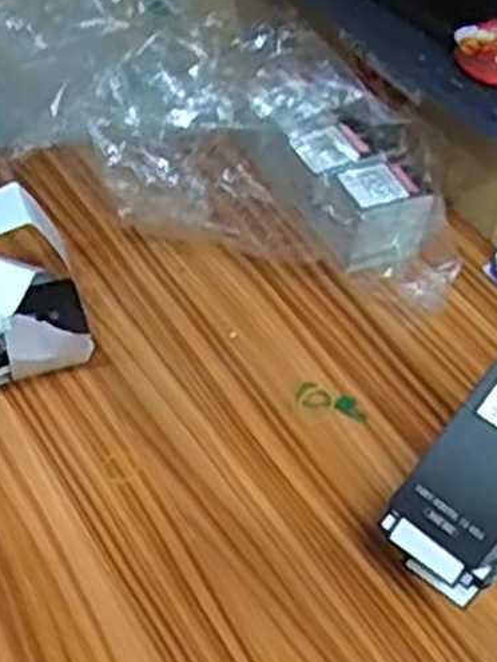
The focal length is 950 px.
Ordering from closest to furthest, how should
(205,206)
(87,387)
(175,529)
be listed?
(175,529) < (87,387) < (205,206)

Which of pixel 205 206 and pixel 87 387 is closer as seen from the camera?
pixel 87 387

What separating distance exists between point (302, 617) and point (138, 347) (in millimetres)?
193

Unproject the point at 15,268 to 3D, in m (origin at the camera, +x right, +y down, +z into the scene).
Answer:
(-0.118, -0.031, 0.475)

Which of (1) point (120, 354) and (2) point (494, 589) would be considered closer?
(2) point (494, 589)

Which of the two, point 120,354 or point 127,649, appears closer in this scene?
point 127,649

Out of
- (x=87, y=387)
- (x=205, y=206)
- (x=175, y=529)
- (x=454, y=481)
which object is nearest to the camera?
(x=454, y=481)

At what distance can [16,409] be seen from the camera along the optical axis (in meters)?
0.526

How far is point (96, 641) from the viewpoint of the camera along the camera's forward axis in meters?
0.429

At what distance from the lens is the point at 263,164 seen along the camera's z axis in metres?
0.623

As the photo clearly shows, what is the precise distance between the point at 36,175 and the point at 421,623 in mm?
387

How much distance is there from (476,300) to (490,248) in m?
0.058

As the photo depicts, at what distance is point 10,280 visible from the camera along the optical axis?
471mm

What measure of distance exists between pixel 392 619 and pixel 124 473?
155mm

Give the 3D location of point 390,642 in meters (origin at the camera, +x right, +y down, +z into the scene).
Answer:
(0.067, 0.148, 0.443)

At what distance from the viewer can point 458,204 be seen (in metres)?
0.636

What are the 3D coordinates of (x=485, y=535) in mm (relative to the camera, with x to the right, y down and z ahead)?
(103, 89, 410)

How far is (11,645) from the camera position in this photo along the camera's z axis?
1.403 feet

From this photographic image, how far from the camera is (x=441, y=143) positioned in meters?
0.621

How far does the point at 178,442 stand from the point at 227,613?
0.104 meters

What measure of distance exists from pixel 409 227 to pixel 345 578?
23.0 centimetres

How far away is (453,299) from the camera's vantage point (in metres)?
0.579

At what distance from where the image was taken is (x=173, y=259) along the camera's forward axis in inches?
23.98
